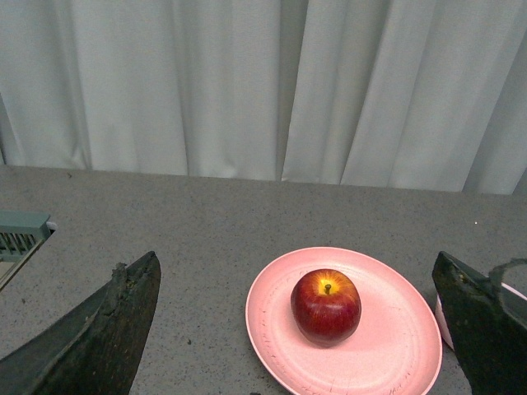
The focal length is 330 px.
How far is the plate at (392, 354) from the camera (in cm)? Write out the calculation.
Actual span ≈ 22.5 cm
Edge pixels: (246, 320), (435, 320)
Span in pixels = 435 − 246 = 189 px
Distance = focal length × actual span ÷ span in pixels = 330 × 22.5 ÷ 189 = 39.3 cm
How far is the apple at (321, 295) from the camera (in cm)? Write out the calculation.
Actual span ≈ 8.0 cm
Edge pixels: (310, 271), (342, 340)
Span in pixels = √((342 − 310)² + (340 − 271)²) = 76 px
Distance = focal length × actual span ÷ span in pixels = 330 × 8.0 ÷ 76 = 34.7 cm
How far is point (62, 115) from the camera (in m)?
0.657
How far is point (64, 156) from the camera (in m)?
0.698
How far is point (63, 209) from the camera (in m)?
0.590
